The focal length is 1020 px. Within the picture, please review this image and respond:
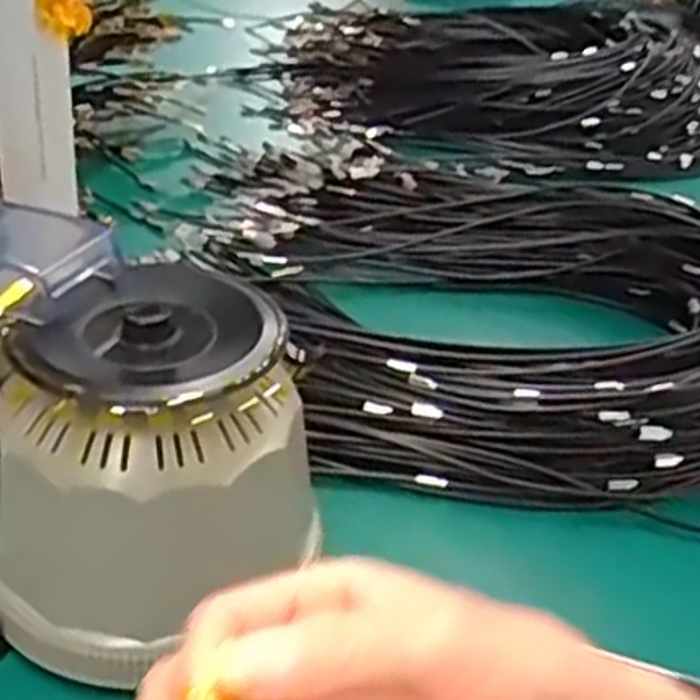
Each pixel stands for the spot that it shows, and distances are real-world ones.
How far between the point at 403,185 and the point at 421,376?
31.6 centimetres

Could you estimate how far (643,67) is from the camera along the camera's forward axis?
1.054 metres

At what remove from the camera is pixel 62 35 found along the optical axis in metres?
0.525

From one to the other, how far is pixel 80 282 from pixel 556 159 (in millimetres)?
718

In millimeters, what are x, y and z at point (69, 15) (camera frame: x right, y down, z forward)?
(-143, -170, 516)

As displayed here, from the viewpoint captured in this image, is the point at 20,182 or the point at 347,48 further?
the point at 347,48

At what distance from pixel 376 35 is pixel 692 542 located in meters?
0.889

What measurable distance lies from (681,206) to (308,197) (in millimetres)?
307

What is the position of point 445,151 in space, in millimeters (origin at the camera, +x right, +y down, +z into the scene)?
(98, -203, 1043)

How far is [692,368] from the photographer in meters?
0.597

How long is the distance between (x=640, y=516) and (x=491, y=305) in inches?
10.57

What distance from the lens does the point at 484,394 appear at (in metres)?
0.588

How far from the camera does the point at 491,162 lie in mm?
1041

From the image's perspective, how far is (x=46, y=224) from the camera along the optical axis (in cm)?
47.2

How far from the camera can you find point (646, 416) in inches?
22.56

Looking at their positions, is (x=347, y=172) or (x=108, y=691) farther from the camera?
(x=347, y=172)

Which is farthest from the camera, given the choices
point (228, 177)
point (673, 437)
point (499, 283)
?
point (228, 177)

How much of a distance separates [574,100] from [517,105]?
0.192ft

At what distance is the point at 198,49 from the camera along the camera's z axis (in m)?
1.344

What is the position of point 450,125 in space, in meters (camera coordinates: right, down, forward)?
(0.105, -0.235, 1.065)

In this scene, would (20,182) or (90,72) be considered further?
(90,72)

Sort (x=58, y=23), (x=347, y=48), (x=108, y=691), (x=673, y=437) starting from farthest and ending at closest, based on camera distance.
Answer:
(x=347, y=48) > (x=673, y=437) > (x=58, y=23) > (x=108, y=691)

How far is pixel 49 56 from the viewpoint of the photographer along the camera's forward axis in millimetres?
533
